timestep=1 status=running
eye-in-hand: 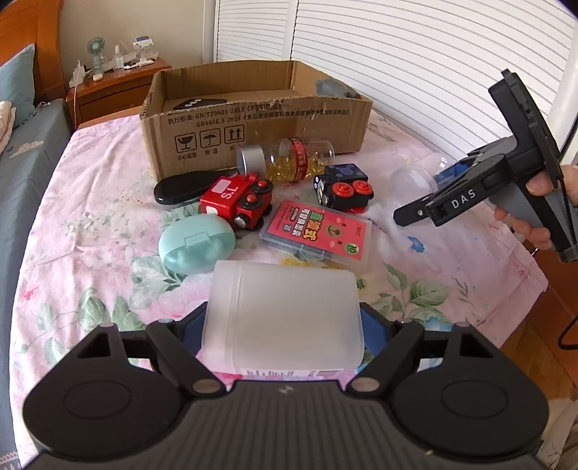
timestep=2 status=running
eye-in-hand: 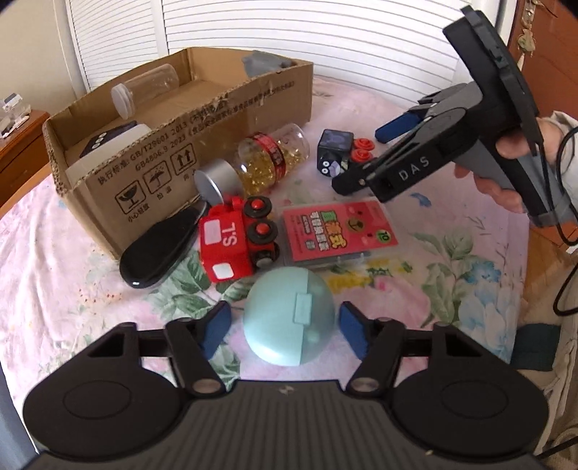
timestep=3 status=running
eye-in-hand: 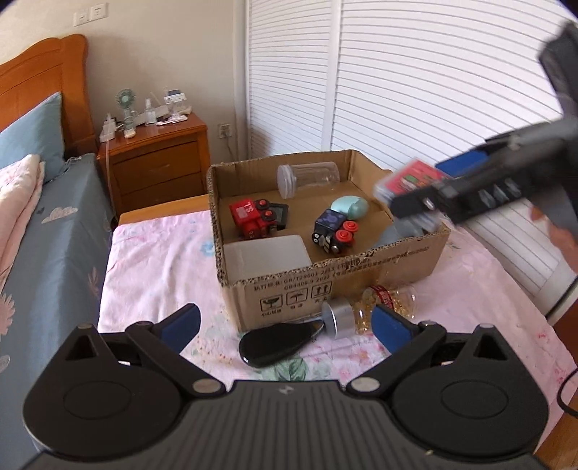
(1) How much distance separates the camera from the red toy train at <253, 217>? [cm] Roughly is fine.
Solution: 32 centimeters.
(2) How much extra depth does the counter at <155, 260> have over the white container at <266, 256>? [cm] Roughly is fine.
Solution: 7 centimeters.
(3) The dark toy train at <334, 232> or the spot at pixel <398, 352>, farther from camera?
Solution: The dark toy train at <334, 232>.
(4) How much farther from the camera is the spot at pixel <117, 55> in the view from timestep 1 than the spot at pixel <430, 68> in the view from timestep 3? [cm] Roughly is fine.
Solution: 40 centimeters.
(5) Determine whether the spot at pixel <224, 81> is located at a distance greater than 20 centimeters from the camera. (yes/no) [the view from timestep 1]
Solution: Yes.
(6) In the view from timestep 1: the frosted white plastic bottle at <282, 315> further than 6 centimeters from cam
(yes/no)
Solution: Yes.
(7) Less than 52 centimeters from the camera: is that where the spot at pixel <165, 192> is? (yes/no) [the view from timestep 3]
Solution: No.
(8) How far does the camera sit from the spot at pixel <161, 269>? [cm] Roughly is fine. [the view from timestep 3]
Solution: 32 centimeters.
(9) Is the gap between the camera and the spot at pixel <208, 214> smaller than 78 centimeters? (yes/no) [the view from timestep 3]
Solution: Yes.
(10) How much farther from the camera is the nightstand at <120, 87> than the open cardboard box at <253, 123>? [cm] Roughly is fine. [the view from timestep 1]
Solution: 55 centimeters.
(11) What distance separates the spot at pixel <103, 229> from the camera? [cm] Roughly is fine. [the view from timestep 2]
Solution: 15 centimeters.
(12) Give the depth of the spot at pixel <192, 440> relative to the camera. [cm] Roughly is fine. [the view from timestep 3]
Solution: 4 centimeters.
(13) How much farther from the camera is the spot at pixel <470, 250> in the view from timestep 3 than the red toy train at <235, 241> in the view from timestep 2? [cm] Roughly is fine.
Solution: 19 centimeters.
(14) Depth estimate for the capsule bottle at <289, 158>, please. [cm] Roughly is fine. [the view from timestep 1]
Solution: 24 centimeters.
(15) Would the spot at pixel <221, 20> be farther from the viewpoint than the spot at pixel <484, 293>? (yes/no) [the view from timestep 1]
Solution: Yes.
